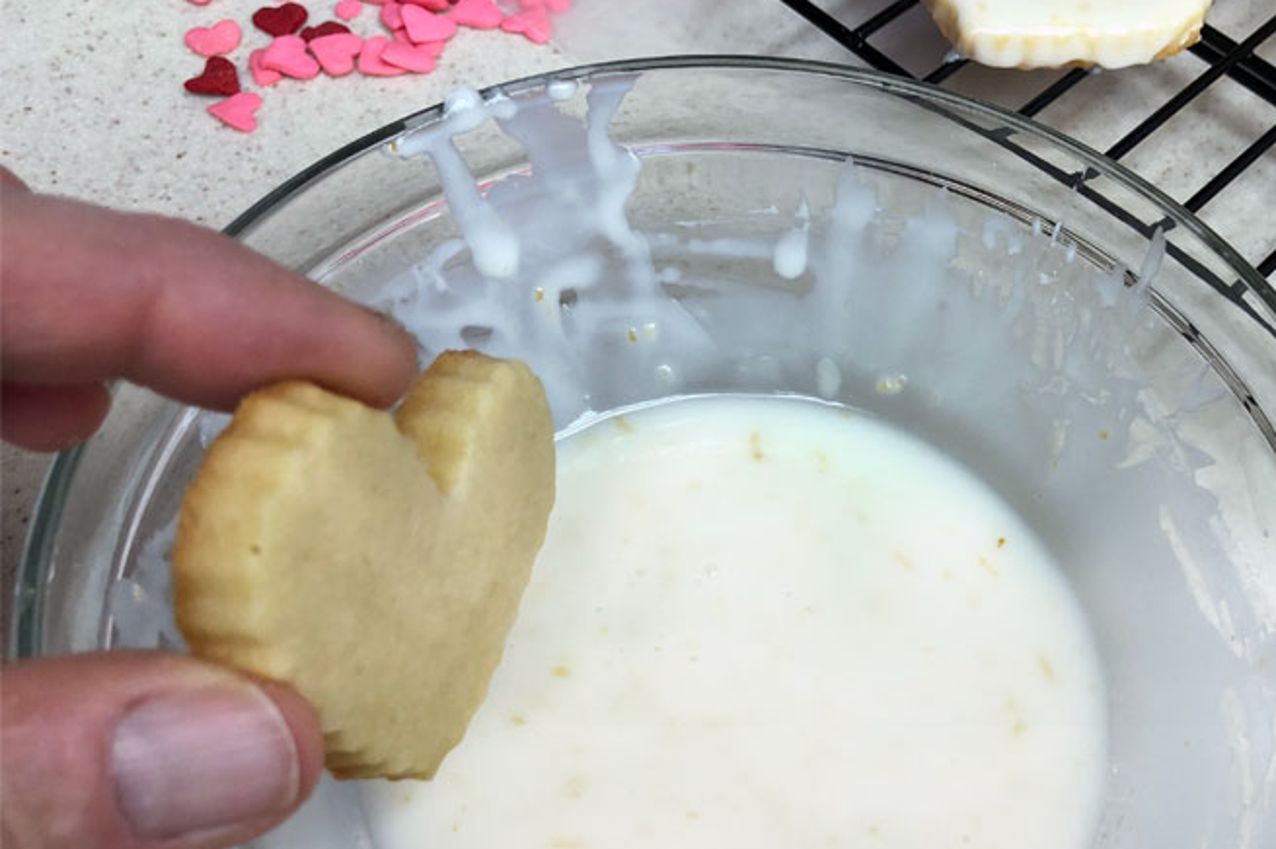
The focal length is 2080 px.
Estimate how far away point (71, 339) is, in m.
0.201
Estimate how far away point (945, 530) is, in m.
0.267
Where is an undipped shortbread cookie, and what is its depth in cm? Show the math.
Position in the image: (373, 552)
Opposite edges: (295, 684), (486, 357)
Size in the image = √((486 − 295)² + (684 − 357)²) = 379 px
Real size ≈ 3.7 cm
Distance = focal length × real size / size in the image = 2080 × 3.7 / 379 = 20.3 cm
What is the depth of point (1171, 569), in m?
0.250
